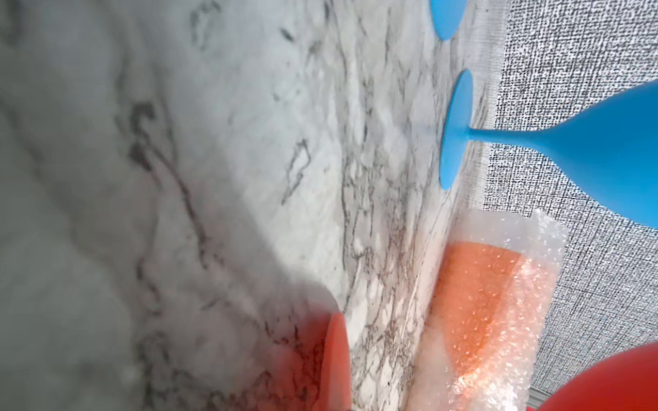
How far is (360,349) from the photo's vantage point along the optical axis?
0.16 meters

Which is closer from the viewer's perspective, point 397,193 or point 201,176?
point 201,176

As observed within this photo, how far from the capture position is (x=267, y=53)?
7.4 centimetres

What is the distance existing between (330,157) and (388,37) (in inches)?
1.94

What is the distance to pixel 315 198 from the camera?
100 mm

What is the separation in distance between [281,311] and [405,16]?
0.11 m

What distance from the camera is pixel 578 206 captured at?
1.662 ft

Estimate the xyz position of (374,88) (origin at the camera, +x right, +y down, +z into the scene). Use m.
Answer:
(0.015, -0.037, 0.121)

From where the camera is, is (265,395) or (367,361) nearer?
(265,395)

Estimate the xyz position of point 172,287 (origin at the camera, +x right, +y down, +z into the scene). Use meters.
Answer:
(-0.029, 0.014, 0.061)

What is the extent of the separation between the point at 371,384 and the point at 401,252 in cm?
7.2

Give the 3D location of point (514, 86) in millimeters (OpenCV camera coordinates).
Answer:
(221, -131, 431)

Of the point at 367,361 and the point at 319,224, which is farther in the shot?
the point at 367,361

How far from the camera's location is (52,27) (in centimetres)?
4.1

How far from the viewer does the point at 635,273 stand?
1.729ft

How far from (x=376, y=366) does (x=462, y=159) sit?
0.18 m

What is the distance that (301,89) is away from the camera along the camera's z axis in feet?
0.28

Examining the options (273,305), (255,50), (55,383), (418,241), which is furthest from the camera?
(418,241)

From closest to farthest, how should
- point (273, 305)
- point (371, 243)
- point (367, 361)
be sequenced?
point (273, 305), point (371, 243), point (367, 361)

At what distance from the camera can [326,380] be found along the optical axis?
0.09 metres

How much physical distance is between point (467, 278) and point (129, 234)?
28.6 cm

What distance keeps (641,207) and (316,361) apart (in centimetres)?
19.2

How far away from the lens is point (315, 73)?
3.54 inches
